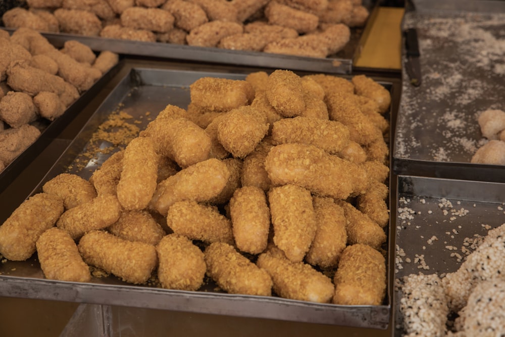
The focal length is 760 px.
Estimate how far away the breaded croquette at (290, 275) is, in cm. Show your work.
Endpoints: (256, 260), (331, 300)
Actual span: about 7.5 cm
Span in pixels = sqrt((331 - 256)^2 + (300 - 260)^2) = 85 px
Distance = focal length * actual span / span in pixels = 760 * 7.5 / 85 = 67.1 cm
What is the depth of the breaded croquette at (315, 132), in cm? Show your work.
Endpoints: (272, 127), (349, 140)
Actual span: about 7.9 cm
Span in pixels = sqrt((349 - 272)^2 + (140 - 127)^2) = 78 px
Distance = focal length * actual span / span in pixels = 760 * 7.9 / 78 = 77.0 cm
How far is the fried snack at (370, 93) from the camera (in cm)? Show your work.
Endpoints: (353, 76), (389, 105)
Actual span: about 6.2 cm
Span in pixels = sqrt((389 - 353)^2 + (105 - 76)^2) = 46 px
Distance = focal length * actual span / span in pixels = 760 * 6.2 / 46 = 102.4 cm
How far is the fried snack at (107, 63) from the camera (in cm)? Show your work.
Endpoints: (115, 53), (102, 73)
Actual span: about 3.6 cm
Span in pixels = sqrt((115 - 102)^2 + (73 - 53)^2) = 24 px
Distance = focal length * actual span / span in pixels = 760 * 3.6 / 24 = 114.0 cm
